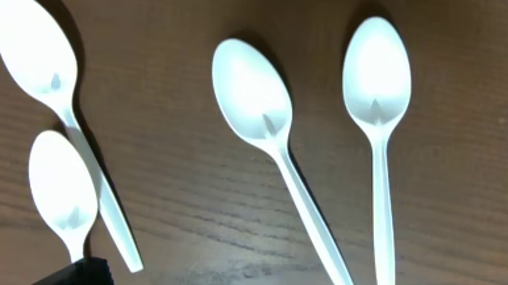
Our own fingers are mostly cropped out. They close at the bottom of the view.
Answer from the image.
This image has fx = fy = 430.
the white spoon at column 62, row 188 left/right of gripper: left
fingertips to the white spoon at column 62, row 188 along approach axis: 12.7 centimetres
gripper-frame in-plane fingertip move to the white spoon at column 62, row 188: 13.6 centimetres to the left, 6.1 centimetres down
